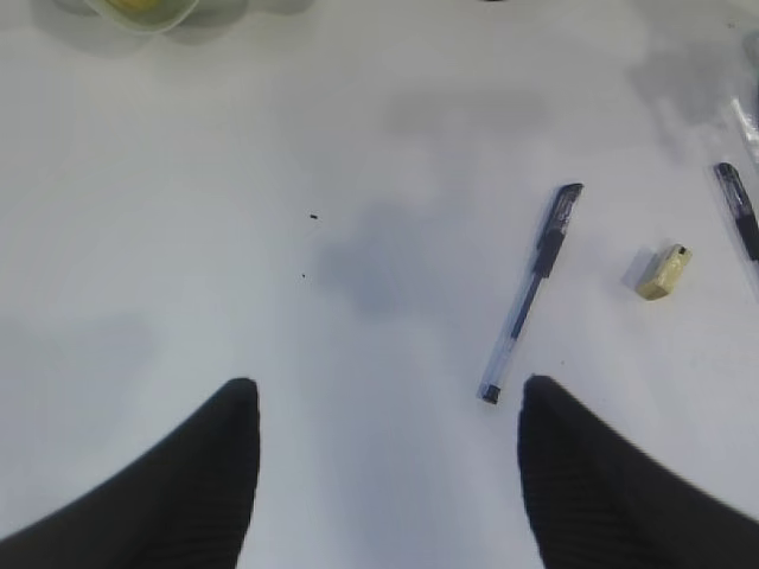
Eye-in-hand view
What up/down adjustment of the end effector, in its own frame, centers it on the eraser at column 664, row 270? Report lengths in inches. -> You'd move 2.2 in down.
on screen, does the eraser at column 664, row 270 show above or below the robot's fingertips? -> The eraser at column 664, row 270 appears above the robot's fingertips in the camera image.
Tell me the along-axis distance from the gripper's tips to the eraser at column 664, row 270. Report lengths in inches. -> 8.8 in along the approach axis.
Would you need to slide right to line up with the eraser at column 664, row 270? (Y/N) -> Y
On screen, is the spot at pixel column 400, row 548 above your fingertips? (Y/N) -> N.
